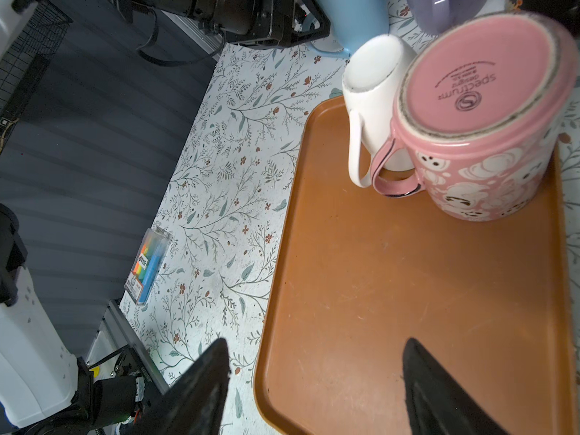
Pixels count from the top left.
<question>If the robot picked up the white mug at pixel (x=375, y=70), would it need to carry it left or right to reach the pink mug at pixel (x=489, y=83)?
a) left
b) right</question>
<answer>b)</answer>
<question>Horizontal direction for moving the pink mug at pixel (x=489, y=83) to the blue mug at pixel (x=358, y=19)? (left/right)
a) right
b) left</question>
<answer>b)</answer>
<question>To reach where the white mug at pixel (x=375, y=70) sits, must the blue mug at pixel (x=358, y=19) move closer to the camera or farther from the camera?
a) closer
b) farther</question>
<answer>a)</answer>
<question>The blue mug at pixel (x=358, y=19) stays put while the pink mug at pixel (x=489, y=83) is moved to it. Is that move closer to the camera or farther from the camera?
a) farther
b) closer</question>
<answer>a)</answer>
